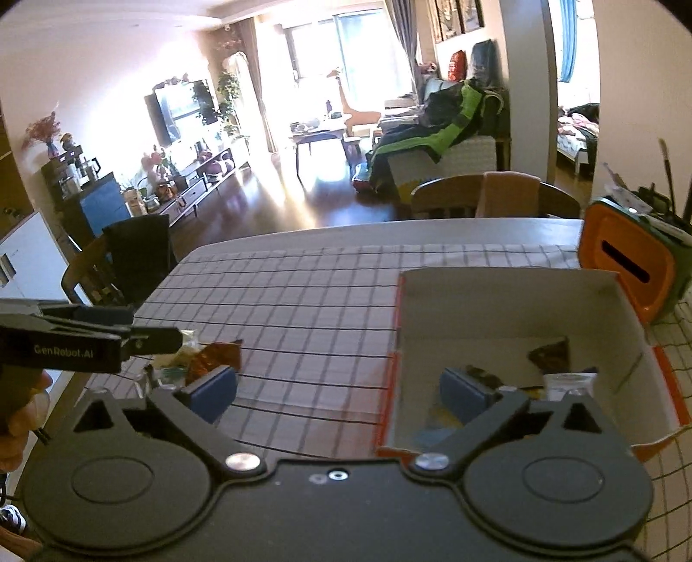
1. What distance is there between the spot at 236,123 and the spot at 534,65, in centimetres?
387 cm
2. Of the spot at 416,297 and the spot at 236,123, which sits deeper in the scene?
The spot at 236,123
3. what is distance of the spot at 309,120 to the camera
Measure in centimetres.
347 cm
4. Estimate the camera's range to the spot at 534,65. Measure in centimetres.
135 cm
5. Could you figure out which of the spot at 335,367 and the spot at 307,209 is farther away?
The spot at 307,209
6. depth of the spot at 538,126
Measure in centimetres.
162 cm
7. How far are the spot at 538,126 and the spot at 335,367 from each other, in centimetres?
215 cm
8. How far from the spot at 307,209 is the spot at 416,297, in centimetres?
259 cm
